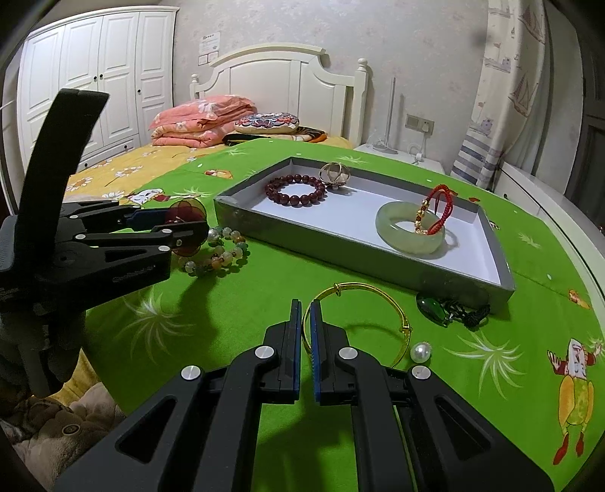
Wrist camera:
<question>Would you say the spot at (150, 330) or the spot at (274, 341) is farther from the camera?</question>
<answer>the spot at (150, 330)</answer>
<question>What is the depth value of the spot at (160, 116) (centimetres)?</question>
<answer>130.2 centimeters</answer>
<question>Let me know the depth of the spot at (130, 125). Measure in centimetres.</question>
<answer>152.6 centimeters</answer>
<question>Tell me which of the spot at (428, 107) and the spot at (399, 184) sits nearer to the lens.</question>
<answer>the spot at (399, 184)</answer>
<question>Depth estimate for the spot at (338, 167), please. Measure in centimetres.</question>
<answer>30.9 centimeters</answer>
